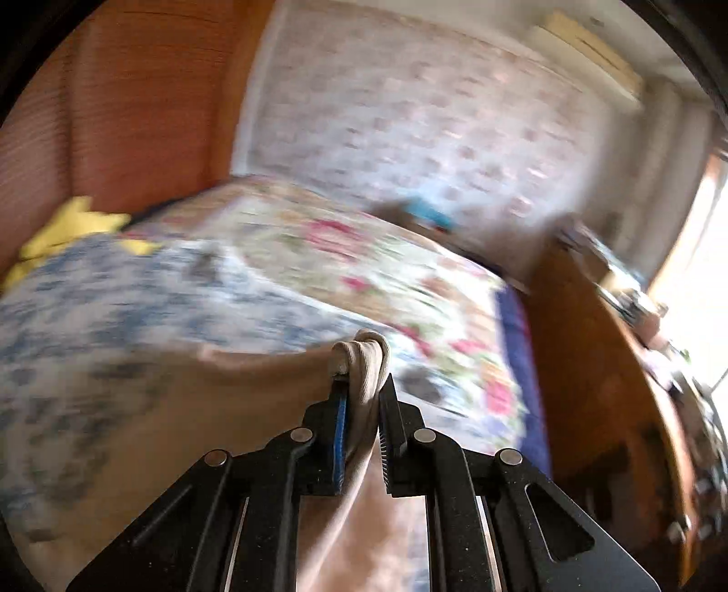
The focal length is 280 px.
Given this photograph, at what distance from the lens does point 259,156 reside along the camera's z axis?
1880 millimetres

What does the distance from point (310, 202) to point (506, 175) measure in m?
1.325

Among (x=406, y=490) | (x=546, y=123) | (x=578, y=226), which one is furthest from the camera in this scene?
(x=578, y=226)

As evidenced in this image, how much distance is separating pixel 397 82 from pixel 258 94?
103.1cm

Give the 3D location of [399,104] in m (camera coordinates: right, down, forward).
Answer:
(0.243, -1.346, 1.491)

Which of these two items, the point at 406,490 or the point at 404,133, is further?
the point at 404,133

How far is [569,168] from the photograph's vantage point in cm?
142.0

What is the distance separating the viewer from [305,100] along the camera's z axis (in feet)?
5.140

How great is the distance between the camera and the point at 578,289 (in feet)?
4.074

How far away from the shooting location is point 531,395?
30.86 inches

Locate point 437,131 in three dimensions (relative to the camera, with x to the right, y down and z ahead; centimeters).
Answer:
(49.8, -118.0, 155.8)

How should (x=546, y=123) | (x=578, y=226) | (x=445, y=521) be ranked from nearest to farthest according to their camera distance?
(x=445, y=521)
(x=546, y=123)
(x=578, y=226)

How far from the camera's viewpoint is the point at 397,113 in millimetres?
1536

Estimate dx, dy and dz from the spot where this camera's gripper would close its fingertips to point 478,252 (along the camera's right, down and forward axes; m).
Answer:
(0.885, -0.475, 1.868)

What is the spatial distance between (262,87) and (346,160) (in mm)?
911

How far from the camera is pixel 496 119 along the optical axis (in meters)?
1.393

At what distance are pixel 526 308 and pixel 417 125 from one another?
1.429 m

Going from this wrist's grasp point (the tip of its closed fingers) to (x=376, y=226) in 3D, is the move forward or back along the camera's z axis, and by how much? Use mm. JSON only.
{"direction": "forward", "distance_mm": 1319}

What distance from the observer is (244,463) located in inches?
2.65

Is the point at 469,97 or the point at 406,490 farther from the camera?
the point at 469,97

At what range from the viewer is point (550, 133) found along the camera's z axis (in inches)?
52.06

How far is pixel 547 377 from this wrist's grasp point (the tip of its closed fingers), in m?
1.526

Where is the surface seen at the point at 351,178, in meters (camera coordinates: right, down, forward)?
(-0.072, -0.945, 1.882)

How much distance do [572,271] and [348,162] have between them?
5.393 feet

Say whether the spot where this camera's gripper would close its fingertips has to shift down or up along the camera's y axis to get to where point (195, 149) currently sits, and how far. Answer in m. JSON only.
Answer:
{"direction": "up", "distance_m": 0.734}

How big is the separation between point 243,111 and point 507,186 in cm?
204.3

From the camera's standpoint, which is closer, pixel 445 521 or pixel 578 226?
pixel 445 521
